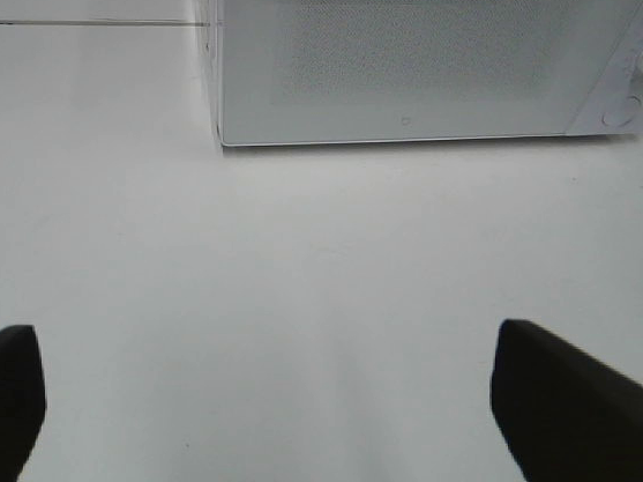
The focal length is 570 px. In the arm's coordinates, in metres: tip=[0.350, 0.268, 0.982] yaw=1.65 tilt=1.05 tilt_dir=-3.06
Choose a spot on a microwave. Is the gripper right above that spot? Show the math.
Microwave: at (328, 53)
Spot straight below the gripper: below the picture
Gap right in the picture ≈ 0.052 m
Gap up in the picture ≈ 0.347 m
Picture right, in the arm's axes = (cos(yaw), sin(yaw)) = (cos(1.65), sin(1.65)) = (-0.079, 0.997)
Picture up, in the arm's axes = (-sin(yaw), cos(yaw)) = (-0.997, -0.079)
Move = gap right × picture right + gap up × picture up = 0.052 × (-0.079, 0.997) + 0.347 × (-0.997, -0.079) = (-0.350, 0.024) m
New position = tip + move = (0.350, 0.268) + (-0.350, 0.024) = (0.000, 0.292) m
Distance to move = √((-0.350)² + 0.024²) = 0.351 m
Lined up (within 0.02 m)? 0.351 ≥ 0.02, so no
